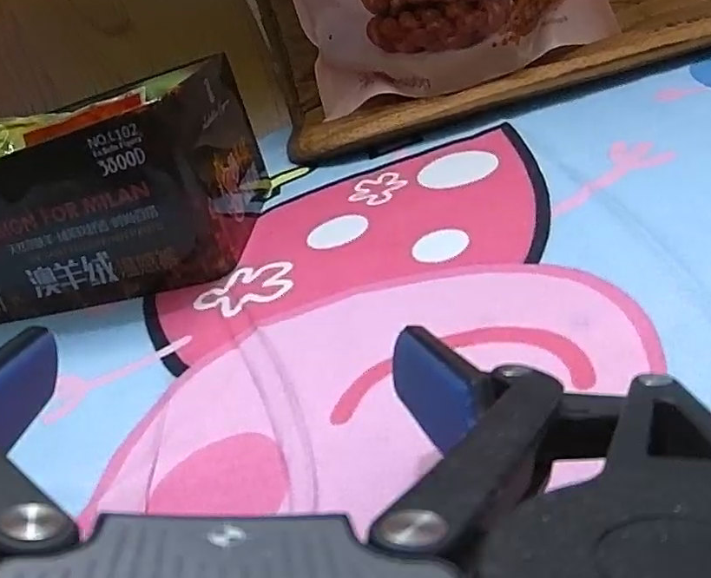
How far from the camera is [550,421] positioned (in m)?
0.09

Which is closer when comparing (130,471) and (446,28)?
(130,471)

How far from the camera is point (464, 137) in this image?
344mm

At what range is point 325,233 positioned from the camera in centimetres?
29.3

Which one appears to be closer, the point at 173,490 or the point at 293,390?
the point at 173,490

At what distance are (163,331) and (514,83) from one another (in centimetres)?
24.1

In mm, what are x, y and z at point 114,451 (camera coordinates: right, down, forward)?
(-77, 56, 199)

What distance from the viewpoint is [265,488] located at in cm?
17.2

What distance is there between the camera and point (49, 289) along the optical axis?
0.29 meters

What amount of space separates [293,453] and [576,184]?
16.3 centimetres

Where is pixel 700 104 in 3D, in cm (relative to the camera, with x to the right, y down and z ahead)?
(17.8, -8.2, 28.4)

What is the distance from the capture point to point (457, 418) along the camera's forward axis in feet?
0.36

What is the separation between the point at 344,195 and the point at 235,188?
0.06 metres

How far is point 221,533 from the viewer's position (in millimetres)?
58

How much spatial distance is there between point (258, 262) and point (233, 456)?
0.12 m

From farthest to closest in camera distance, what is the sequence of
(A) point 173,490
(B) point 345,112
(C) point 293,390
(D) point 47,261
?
1. (B) point 345,112
2. (D) point 47,261
3. (C) point 293,390
4. (A) point 173,490

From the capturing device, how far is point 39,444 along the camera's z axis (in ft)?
0.69

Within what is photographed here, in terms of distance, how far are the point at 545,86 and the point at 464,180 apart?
0.328ft

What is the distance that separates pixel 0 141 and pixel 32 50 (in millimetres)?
187

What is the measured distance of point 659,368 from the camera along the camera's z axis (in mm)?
165

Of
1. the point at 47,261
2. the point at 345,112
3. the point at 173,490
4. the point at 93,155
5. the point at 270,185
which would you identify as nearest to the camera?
the point at 173,490

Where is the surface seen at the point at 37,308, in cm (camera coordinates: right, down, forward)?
(-15.8, 1.4, 29.9)

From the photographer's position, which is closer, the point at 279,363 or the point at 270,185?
the point at 279,363
